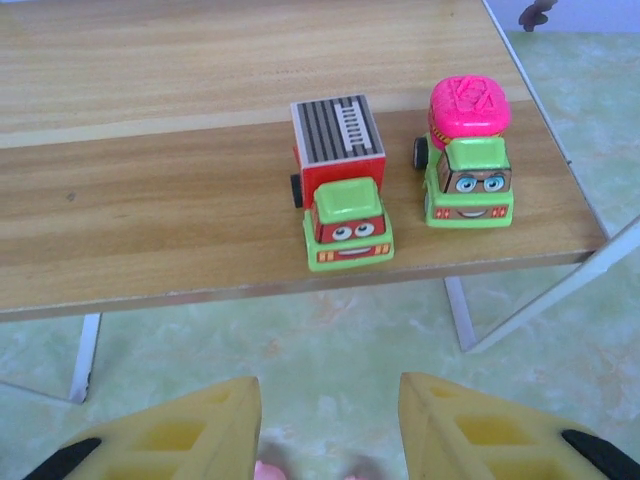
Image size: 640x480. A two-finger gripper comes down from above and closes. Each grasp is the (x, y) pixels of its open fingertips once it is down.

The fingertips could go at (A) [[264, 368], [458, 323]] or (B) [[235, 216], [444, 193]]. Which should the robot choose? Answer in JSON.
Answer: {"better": "B", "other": "misses"}

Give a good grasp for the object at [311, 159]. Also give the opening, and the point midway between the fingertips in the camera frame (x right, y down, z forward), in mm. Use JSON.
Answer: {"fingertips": [[268, 215], [404, 191]], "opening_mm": 51, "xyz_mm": [5, -14, 142]}

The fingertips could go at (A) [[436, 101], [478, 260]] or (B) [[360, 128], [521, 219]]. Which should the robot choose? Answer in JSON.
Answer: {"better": "A", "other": "slips"}

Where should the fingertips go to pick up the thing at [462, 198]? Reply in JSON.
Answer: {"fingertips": [[394, 169], [510, 149]]}

